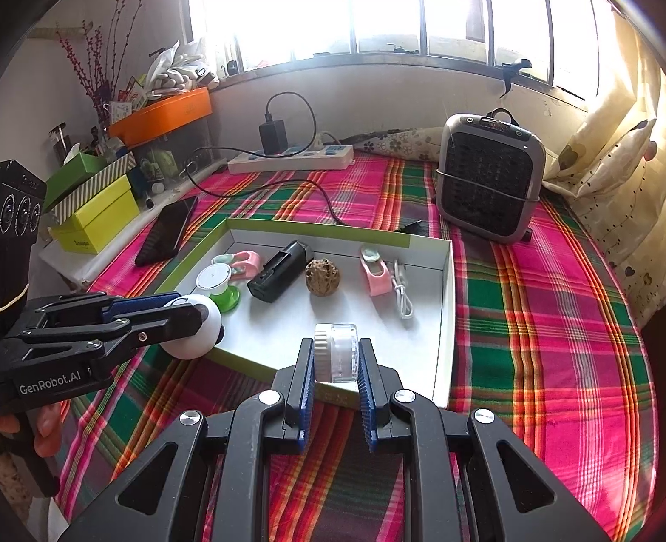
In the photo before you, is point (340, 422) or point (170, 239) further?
point (170, 239)

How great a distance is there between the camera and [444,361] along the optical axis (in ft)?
0.47

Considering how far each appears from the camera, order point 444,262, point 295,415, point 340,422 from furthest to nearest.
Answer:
point 444,262
point 340,422
point 295,415

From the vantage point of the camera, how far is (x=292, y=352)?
0.612 feet

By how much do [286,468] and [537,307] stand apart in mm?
246

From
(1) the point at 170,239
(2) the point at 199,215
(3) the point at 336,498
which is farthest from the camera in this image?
(2) the point at 199,215

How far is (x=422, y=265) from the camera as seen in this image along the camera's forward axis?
23.5 centimetres

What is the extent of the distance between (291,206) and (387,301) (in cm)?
20.2

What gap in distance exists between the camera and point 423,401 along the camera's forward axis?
7.3cm

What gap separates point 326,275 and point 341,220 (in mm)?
121

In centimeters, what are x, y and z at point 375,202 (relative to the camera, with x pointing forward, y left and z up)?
(34.1, -5.6, 9.2)

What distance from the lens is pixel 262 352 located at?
189mm

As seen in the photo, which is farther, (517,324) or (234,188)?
(234,188)

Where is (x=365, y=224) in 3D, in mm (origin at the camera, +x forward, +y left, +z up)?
(300, -38, 54)

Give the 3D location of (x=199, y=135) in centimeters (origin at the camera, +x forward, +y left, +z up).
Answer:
(53.7, 33.5, 34.5)

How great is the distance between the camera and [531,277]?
0.22 m

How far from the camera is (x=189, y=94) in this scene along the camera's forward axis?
420 mm

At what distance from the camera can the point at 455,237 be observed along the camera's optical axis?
0.27m

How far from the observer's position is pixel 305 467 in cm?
12.5

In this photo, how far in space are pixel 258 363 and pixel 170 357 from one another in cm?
11.3

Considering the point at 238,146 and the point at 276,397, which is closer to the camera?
the point at 276,397

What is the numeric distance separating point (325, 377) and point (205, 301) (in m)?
0.09

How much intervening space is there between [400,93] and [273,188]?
31.7 cm
